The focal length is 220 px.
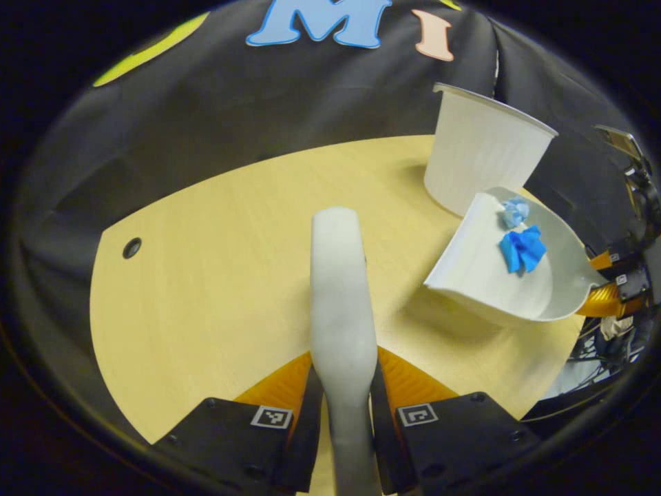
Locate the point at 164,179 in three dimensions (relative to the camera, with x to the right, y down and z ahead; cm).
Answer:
(-41.8, -19.5, 41.1)

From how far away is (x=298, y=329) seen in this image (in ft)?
0.825

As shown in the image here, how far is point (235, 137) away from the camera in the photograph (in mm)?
442

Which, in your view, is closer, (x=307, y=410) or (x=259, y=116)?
(x=307, y=410)

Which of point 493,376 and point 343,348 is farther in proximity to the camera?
point 493,376

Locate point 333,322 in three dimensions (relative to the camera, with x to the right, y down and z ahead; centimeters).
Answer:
(0.1, 4.7, 11.7)

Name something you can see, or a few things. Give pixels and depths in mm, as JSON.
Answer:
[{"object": "broom", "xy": [339, 275], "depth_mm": 134}]

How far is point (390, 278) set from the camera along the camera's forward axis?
11.88 inches

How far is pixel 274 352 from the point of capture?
23.1 cm

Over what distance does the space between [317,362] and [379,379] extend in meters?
0.037

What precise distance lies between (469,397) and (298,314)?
23.0 centimetres

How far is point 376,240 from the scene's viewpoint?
1.152 ft

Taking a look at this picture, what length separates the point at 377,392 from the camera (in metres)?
0.085

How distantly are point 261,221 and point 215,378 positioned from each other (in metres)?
0.297

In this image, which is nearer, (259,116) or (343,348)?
(343,348)

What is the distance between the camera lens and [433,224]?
14.84 inches

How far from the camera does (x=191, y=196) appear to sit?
43.8cm

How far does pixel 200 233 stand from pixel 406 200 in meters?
0.415
